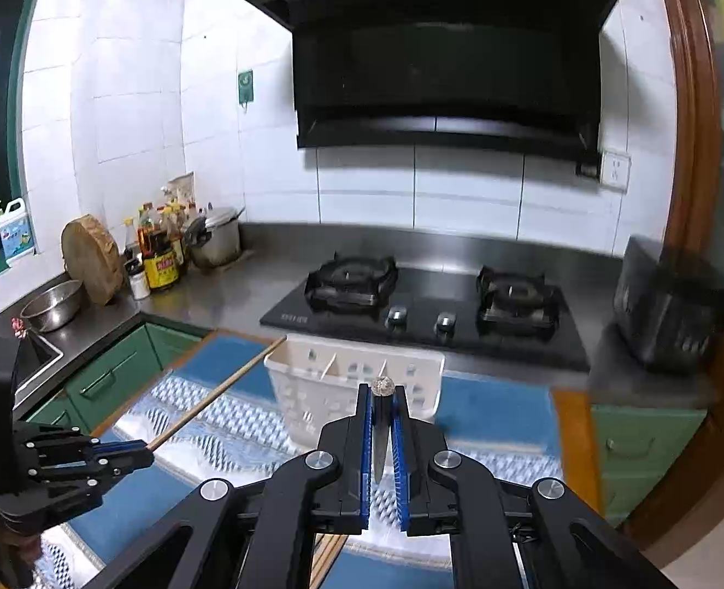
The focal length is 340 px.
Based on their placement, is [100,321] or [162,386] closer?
[162,386]

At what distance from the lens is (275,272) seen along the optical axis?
42.23 inches

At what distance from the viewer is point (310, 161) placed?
1066 millimetres

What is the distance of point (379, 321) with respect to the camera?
759 mm

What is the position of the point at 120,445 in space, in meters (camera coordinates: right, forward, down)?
(-0.197, 0.199, 0.118)

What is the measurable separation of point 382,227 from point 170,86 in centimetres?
108.7

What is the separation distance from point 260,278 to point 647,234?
4.078 ft

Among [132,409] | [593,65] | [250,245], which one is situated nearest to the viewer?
[132,409]

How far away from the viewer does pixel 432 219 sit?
1014 millimetres

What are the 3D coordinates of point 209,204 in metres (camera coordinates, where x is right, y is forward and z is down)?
(-0.592, 1.176, -0.352)

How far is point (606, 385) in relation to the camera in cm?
50.5

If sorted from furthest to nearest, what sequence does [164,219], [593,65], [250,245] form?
[250,245], [164,219], [593,65]

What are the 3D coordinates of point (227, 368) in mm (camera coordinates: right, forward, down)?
(-254, 586, 136)

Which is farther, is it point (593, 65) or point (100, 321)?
point (100, 321)

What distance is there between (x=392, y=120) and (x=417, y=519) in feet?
3.255

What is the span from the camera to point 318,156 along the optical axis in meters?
1.049

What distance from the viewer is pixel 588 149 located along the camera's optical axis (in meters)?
0.698

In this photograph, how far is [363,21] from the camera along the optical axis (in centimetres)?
71.9

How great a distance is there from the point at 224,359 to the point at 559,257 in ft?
3.085

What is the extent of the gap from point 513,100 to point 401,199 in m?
0.463

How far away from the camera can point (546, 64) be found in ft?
2.039

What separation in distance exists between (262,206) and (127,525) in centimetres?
111.6

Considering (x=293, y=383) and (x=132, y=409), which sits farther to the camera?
(x=132, y=409)
